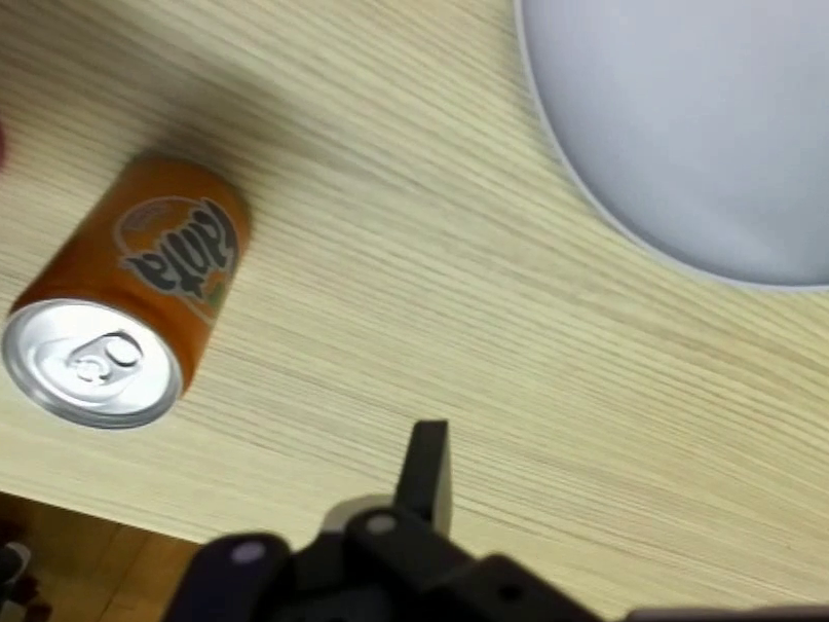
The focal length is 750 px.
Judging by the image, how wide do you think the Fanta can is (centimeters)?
5.6

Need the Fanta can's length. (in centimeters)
11.1

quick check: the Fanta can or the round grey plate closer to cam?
Fanta can

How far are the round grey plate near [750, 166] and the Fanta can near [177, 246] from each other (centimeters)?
22.6

